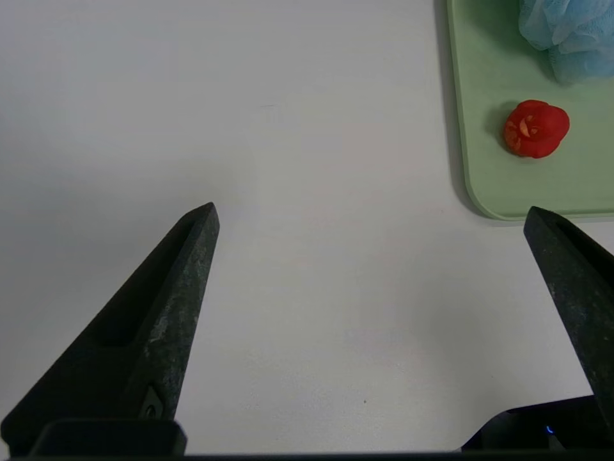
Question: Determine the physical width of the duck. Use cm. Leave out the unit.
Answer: 4.5

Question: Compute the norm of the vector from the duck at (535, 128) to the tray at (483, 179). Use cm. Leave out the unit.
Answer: 5.4

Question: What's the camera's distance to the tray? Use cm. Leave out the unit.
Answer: 32.6

